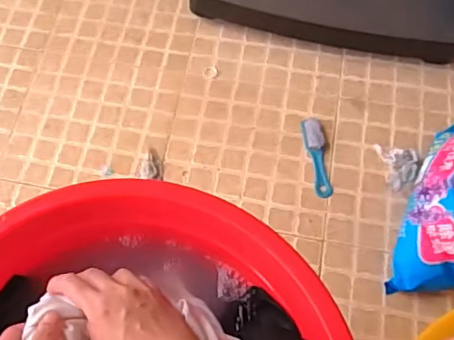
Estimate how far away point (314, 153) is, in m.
0.976
